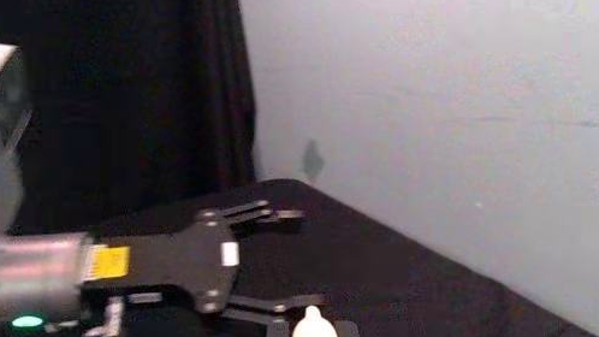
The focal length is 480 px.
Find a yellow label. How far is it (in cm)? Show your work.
Location: (108, 261)
Endpoints: (92, 264), (128, 262)
Size in pixels = sqrt((128 - 92)^2 + (264 - 262)^2) = 36 px
Physical size ≈ 2.3 cm
Distance = focal length * physical size / size in pixels = 480 * 2.3 / 36 = 30.7 cm
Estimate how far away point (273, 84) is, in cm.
84.1
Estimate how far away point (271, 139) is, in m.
0.90
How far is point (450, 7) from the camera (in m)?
0.46
